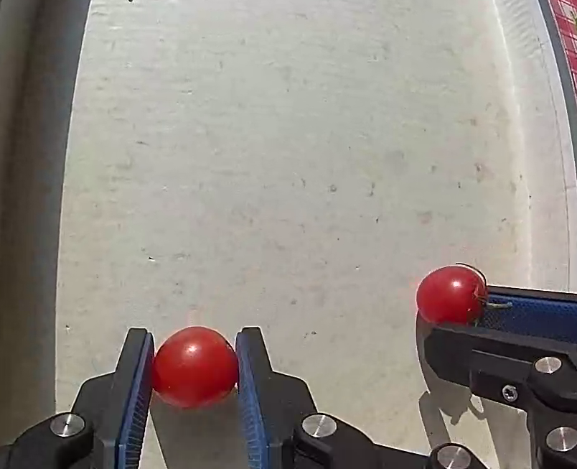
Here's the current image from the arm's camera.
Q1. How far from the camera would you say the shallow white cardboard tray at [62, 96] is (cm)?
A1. Approx. 12.7cm.

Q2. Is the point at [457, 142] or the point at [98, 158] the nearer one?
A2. The point at [98, 158].

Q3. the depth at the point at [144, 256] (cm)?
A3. Approx. 12.9cm.

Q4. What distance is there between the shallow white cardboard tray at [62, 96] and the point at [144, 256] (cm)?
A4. Approx. 6.0cm.

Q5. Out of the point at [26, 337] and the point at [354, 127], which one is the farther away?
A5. The point at [354, 127].

